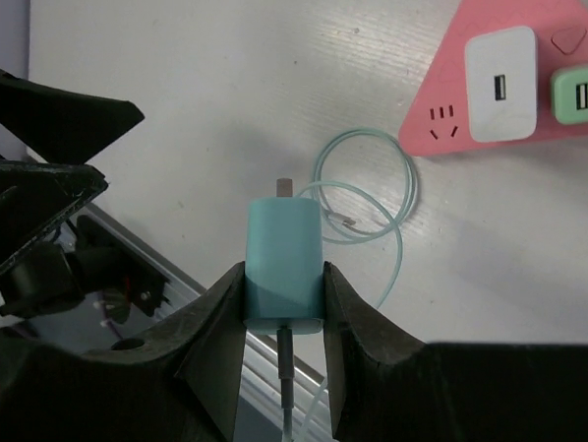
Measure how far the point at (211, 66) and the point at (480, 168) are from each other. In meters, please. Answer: ~0.290 meters
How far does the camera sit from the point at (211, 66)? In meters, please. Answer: ~0.414 meters
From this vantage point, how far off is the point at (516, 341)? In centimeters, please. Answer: ~29.2 centimeters
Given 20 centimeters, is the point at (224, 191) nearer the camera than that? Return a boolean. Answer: false
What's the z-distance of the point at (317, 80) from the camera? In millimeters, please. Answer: ~348 millimeters
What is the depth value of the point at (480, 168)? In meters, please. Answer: ~0.286 meters
